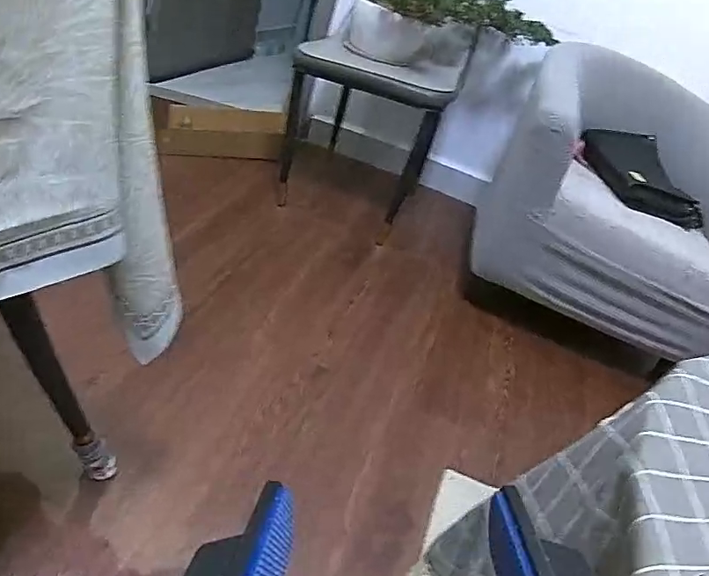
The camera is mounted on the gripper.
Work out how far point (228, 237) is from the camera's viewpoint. 1.29 metres
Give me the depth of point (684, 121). 1.29 metres
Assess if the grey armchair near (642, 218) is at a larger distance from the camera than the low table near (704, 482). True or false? true
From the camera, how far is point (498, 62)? 1.52 metres
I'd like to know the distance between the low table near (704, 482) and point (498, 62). 1.51 metres
